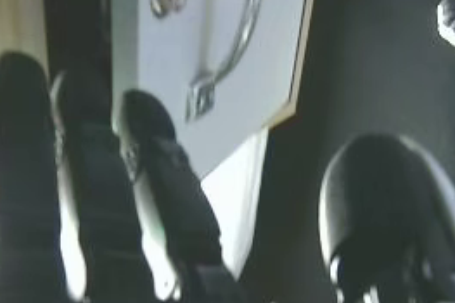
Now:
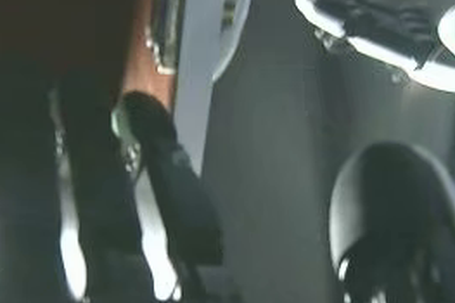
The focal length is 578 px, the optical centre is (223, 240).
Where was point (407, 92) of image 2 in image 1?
out of view
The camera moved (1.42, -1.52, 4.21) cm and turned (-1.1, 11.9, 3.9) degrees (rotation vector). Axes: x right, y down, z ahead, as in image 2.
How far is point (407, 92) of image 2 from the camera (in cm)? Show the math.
In image 1: out of view, so can't triangulate
Estimated depth: about 105.0 cm
